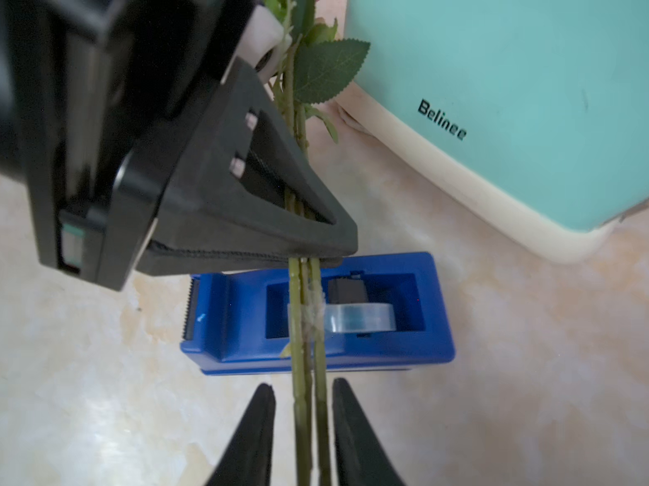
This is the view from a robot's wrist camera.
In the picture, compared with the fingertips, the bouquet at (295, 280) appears higher.
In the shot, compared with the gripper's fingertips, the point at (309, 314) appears higher.
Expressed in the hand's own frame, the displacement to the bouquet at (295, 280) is 0.4 cm to the left, 2.6 cm up and 2.8 cm forward.
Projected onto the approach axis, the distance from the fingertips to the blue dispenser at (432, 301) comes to 6.5 cm.
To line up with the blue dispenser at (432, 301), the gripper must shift right.
